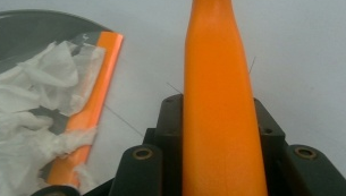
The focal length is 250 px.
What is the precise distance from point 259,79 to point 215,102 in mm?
91

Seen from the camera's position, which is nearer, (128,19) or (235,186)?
(235,186)

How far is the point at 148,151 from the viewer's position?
74 millimetres

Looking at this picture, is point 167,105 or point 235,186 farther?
point 167,105

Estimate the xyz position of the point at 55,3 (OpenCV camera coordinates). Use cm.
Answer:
(-11.5, -9.2, 24.7)

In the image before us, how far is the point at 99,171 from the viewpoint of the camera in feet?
0.476

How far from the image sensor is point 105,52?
0.192 metres

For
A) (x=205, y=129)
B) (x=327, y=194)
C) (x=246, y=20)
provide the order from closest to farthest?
(x=327, y=194) → (x=205, y=129) → (x=246, y=20)

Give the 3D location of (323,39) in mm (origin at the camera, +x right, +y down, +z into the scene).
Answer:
(106, -41, 167)

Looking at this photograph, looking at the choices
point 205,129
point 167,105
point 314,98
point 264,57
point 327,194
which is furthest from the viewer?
point 264,57

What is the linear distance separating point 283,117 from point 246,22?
84 mm

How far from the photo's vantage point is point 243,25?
0.616 feet

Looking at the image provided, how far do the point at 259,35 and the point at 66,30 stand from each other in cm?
15.8

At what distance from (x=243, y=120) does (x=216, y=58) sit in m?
0.027

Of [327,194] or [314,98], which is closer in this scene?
[327,194]

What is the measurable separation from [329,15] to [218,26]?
0.426 feet

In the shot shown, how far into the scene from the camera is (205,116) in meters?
0.078

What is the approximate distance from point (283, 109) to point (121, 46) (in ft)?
0.432

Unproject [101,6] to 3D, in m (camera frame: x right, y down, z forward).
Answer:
(-0.065, -0.085, 0.232)

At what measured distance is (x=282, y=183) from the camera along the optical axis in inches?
2.81

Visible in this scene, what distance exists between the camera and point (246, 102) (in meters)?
0.080

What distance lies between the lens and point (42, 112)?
0.584 feet

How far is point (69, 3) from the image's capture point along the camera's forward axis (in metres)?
0.244
